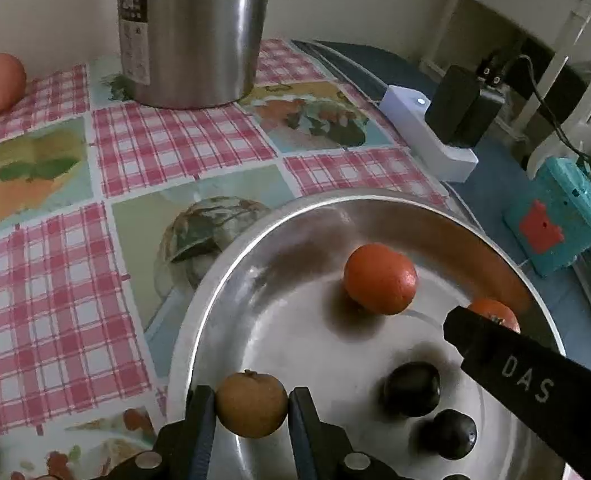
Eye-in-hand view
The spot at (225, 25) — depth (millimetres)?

227 millimetres

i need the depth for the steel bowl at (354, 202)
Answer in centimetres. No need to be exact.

19 centimetres

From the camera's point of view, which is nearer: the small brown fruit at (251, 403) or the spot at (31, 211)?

The small brown fruit at (251, 403)

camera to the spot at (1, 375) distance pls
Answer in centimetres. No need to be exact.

11 centimetres

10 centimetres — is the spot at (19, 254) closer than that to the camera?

No

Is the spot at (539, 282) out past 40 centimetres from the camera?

No

